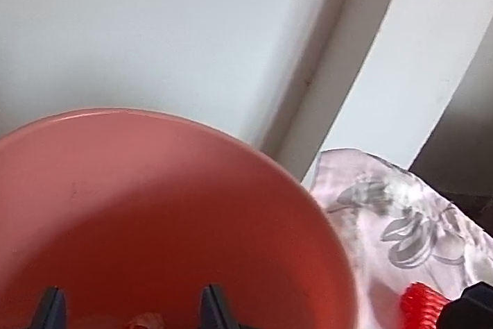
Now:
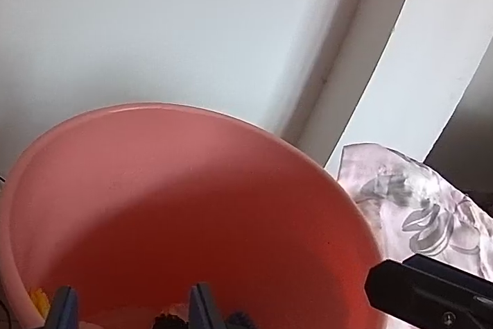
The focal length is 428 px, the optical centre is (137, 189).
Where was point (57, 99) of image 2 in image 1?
[35, 102]
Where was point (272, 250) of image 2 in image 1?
[241, 261]
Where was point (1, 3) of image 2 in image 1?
out of view
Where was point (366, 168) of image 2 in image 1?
[344, 175]
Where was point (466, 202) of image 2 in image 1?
[451, 209]
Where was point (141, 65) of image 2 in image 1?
[119, 67]
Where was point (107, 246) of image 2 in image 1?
[71, 254]
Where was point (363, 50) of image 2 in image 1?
[347, 52]
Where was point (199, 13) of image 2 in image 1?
[178, 14]
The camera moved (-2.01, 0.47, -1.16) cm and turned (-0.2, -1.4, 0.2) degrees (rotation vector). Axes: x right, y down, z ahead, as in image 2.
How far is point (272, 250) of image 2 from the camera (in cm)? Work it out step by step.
Same point in image 1: (241, 261)
Lens distortion: too large to triangulate
Estimated depth ≈ 31.7 cm
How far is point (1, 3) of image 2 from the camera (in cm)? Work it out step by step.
Same point in image 1: out of view, so can't triangulate
Estimated depth ≈ 57.2 cm
